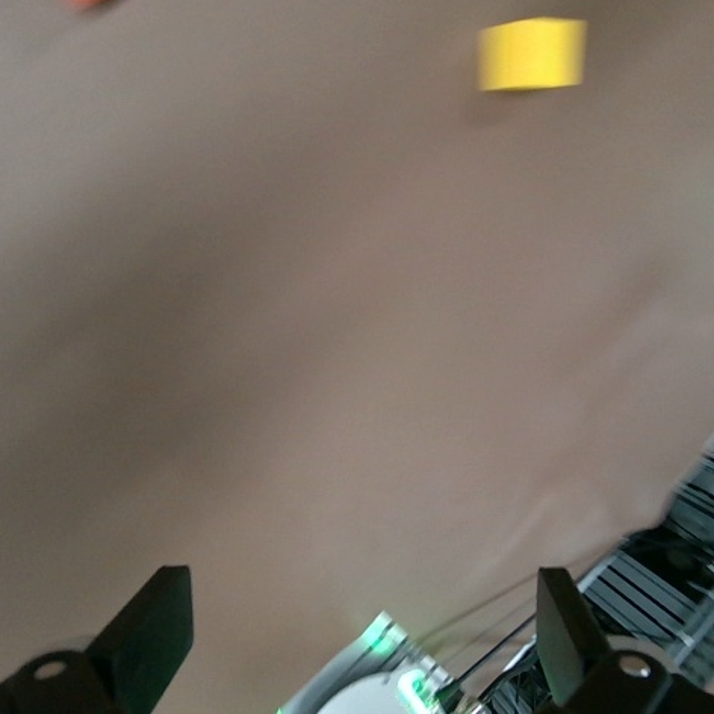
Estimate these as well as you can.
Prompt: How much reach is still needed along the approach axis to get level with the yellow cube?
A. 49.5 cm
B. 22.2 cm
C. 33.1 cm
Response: C. 33.1 cm

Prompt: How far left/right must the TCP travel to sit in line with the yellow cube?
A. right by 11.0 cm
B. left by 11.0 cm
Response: A. right by 11.0 cm

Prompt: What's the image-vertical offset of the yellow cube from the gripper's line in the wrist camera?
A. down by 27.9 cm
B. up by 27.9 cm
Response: B. up by 27.9 cm

